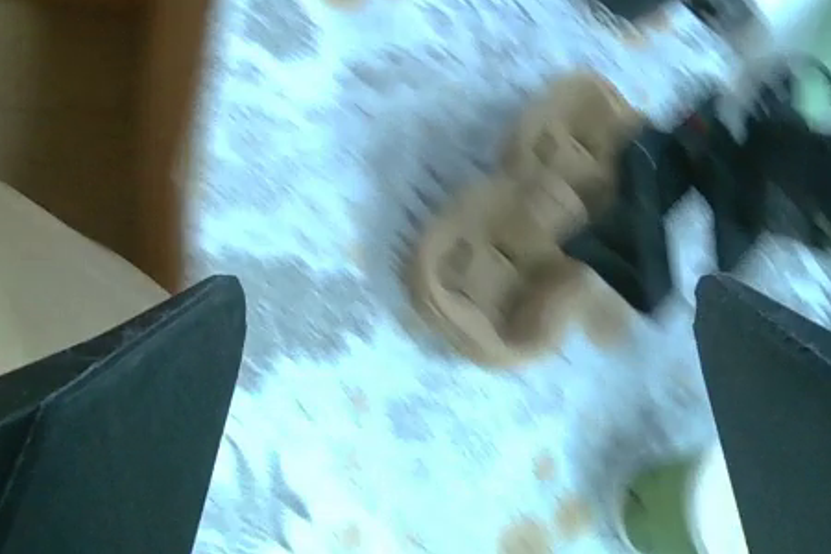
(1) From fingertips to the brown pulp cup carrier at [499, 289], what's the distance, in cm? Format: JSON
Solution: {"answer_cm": 38.2}
